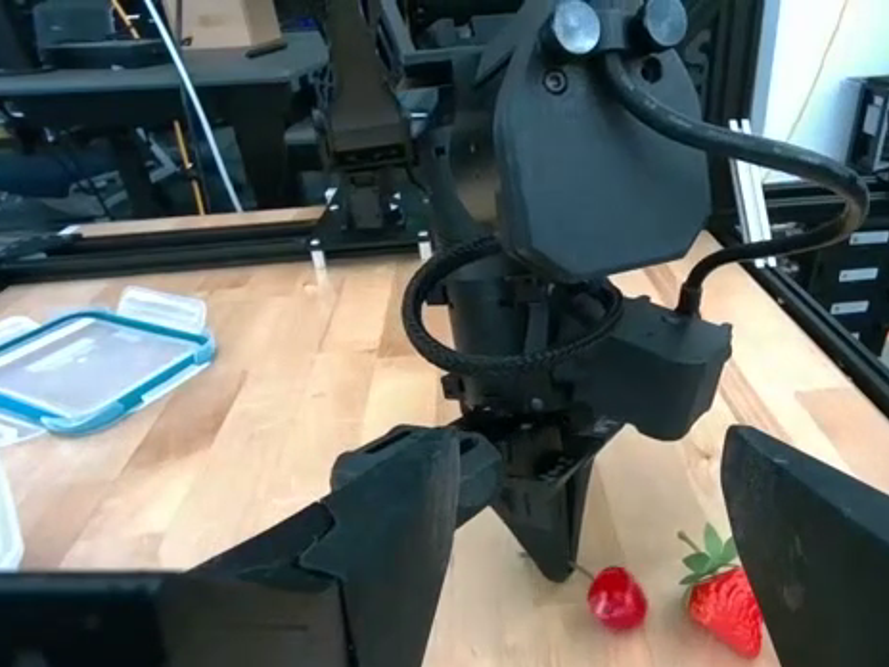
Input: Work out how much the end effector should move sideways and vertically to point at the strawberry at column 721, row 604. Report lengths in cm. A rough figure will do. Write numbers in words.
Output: right six centimetres, down thirteen centimetres
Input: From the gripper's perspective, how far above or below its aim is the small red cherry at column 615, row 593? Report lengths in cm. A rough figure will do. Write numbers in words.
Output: down thirteen centimetres
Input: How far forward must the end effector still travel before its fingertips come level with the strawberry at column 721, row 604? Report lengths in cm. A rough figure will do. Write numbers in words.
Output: ten centimetres
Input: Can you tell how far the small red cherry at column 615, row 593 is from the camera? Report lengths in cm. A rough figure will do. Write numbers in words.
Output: twenty-seven centimetres
